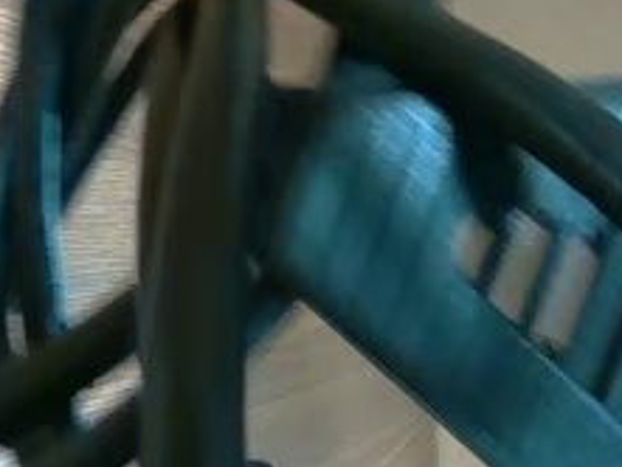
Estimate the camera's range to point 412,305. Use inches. 3.1 in
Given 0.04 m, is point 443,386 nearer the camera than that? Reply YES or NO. NO
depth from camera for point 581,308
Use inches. 3.4 in
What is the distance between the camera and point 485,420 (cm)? 8.1 cm
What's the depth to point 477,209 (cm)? 8.0 cm
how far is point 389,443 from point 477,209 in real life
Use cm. 67.2 cm
